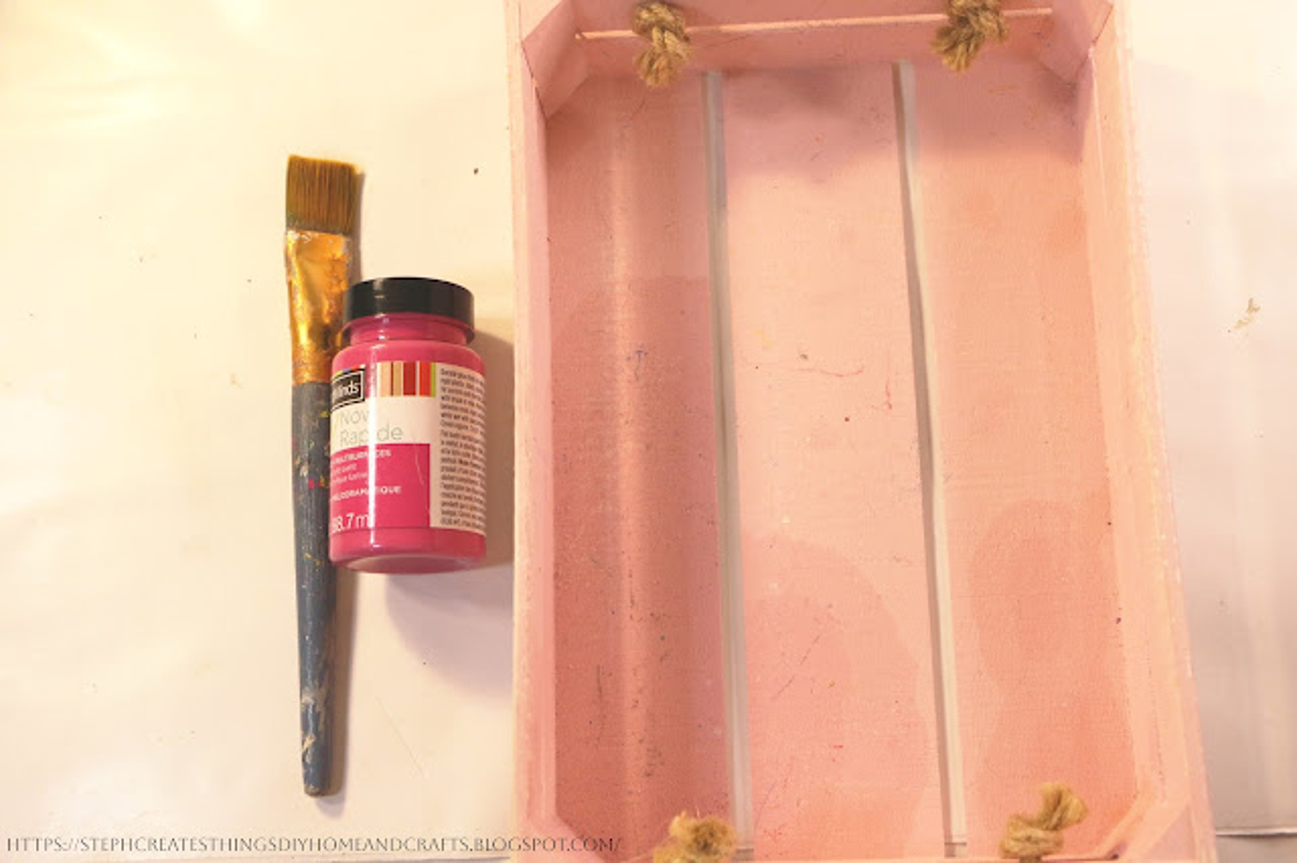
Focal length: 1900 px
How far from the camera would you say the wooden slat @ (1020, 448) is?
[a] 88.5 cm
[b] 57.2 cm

b

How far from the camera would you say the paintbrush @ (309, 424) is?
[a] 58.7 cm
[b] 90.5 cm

a

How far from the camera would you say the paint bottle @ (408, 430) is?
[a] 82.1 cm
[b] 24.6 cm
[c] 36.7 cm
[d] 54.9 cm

d

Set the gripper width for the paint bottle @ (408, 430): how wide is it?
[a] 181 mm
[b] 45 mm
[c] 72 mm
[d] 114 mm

b

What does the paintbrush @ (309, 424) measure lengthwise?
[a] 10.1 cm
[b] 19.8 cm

b

